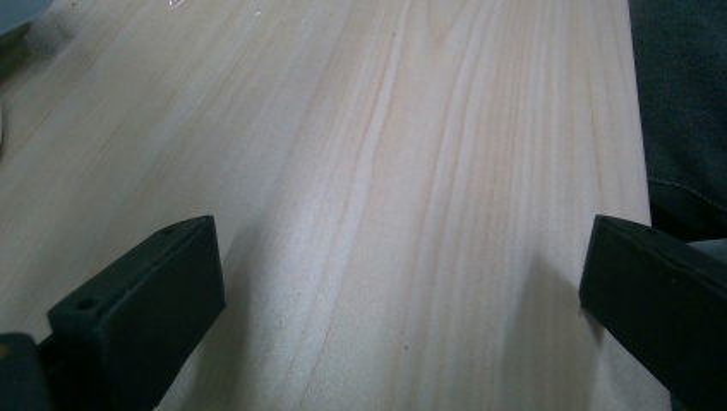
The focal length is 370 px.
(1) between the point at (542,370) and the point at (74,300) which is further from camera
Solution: The point at (542,370).
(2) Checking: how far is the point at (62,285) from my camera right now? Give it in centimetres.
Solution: 9.9cm.
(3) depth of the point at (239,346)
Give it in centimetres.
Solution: 9.3cm.
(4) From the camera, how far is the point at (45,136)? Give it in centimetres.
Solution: 12.0cm.
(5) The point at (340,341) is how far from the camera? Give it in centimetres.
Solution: 9.3cm.
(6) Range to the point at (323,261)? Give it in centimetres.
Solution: 10.3cm.
